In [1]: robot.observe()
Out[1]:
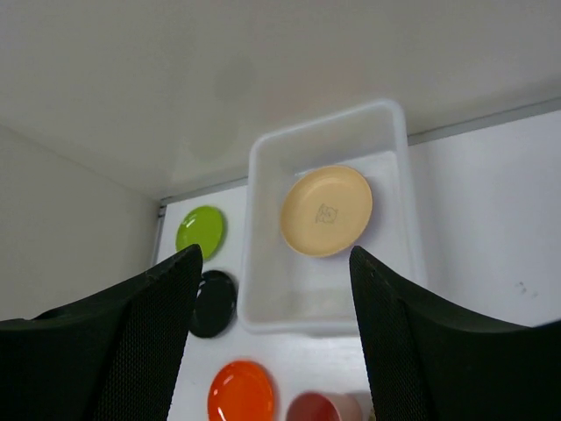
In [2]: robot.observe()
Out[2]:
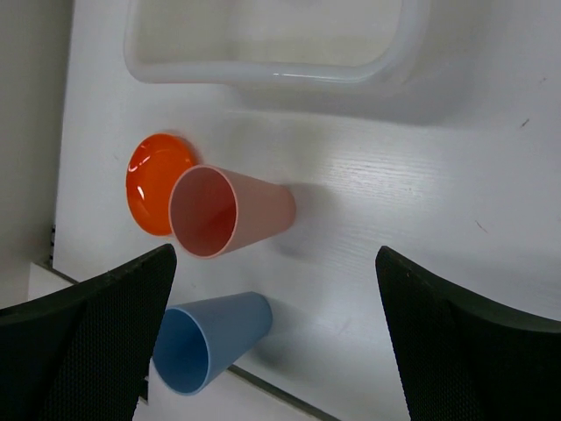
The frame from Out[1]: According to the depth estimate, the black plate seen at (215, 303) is 76.1cm from the camera.
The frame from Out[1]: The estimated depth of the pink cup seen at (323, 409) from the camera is 50.9cm.
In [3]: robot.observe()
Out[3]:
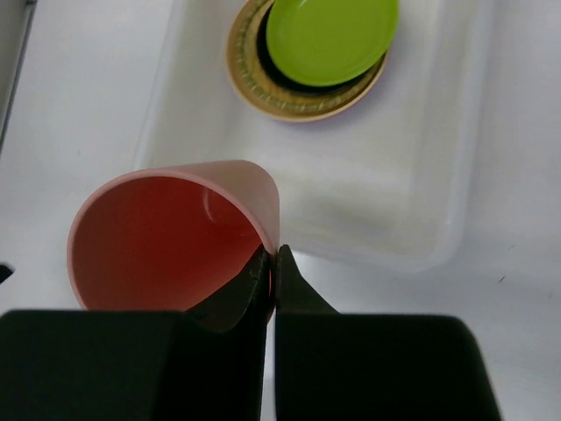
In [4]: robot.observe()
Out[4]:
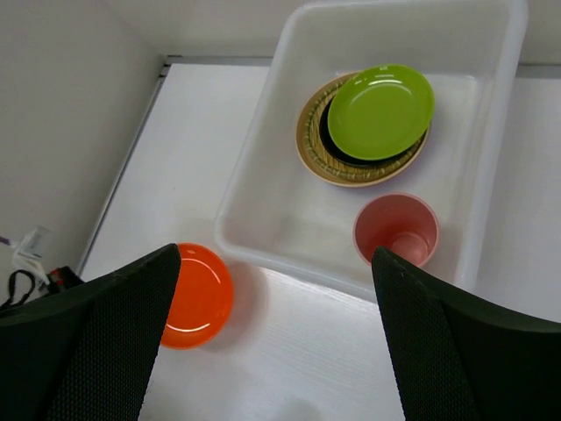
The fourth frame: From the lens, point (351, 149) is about 49.7cm away.
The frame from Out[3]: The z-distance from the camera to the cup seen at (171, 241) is 19.8cm.
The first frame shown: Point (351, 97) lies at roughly 60.6cm from the camera.
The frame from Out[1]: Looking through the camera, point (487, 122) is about 62.5cm away.
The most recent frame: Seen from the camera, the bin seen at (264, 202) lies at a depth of 51.9cm.
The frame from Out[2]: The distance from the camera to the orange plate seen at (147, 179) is 53.1cm.
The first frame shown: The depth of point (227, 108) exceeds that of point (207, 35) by 14.6cm.
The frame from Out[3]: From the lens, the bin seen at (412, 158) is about 40.2cm away.
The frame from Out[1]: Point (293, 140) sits 69.4cm from the camera.
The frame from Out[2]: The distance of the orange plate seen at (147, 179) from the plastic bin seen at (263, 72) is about 32.7cm.
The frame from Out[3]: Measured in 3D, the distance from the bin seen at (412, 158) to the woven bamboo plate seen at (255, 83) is 20.6cm.
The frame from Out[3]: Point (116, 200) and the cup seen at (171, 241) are 5.1cm apart.
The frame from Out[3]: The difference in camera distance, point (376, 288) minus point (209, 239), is 17.1cm.
